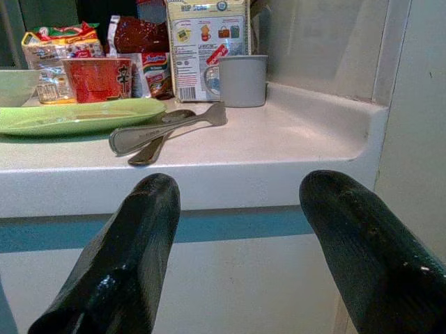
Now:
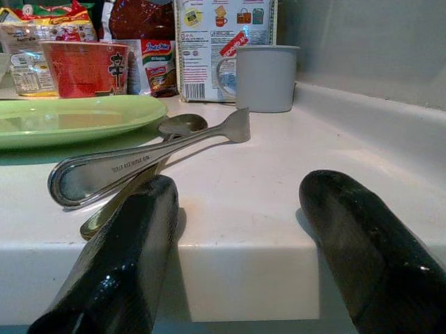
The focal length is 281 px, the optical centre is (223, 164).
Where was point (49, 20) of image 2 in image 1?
[65, 40]
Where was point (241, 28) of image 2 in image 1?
[222, 42]
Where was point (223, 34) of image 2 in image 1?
[208, 47]
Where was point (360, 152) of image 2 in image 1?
[298, 127]
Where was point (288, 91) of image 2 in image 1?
[260, 90]
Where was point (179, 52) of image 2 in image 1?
[173, 62]
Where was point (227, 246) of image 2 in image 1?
[202, 164]
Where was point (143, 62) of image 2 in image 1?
[144, 72]
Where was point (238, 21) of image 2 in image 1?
[219, 36]
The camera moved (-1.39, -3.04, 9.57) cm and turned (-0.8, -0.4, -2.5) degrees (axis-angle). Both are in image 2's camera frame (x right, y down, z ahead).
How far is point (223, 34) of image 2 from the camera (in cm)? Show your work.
Same point in image 1: (208, 47)
Lens distortion: small
With the camera's turn undone = (208, 47) rotated by (0.8, 0.4, 2.5) degrees = (215, 42)
Shift in x = 215 - 223 = -8 px, too small to triangulate
Estimated depth ~ 40.4 cm
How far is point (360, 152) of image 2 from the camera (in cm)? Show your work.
Same point in image 1: (298, 127)
Lens distortion: small
With the camera's turn undone = (298, 127) rotated by (0.8, 0.4, 2.5) degrees = (302, 126)
Shift in x = 302 - 360 = -58 px
Pixels from centre = 302 - 223 = 79 px
Depth = (focal length * move right - pixels from centre * move ahead) / shift = (281 * (-1.39) - 79 * 9.57) / (-58) = (-390.59 - 756.03) / (-58) = -1146.62 / (-58) = 19.8 cm
